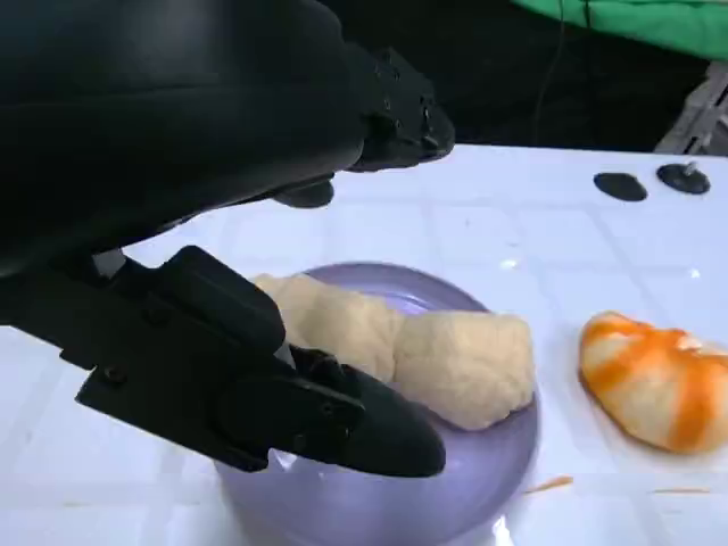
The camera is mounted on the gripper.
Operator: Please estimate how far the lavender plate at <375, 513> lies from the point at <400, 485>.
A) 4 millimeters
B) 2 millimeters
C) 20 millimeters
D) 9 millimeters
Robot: C)
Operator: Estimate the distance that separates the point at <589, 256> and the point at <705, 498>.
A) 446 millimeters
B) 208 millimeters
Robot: B)
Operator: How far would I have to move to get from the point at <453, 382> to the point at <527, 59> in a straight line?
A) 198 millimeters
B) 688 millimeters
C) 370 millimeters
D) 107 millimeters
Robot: B)
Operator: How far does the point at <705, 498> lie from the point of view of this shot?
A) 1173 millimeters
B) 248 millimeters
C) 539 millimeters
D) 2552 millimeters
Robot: B)
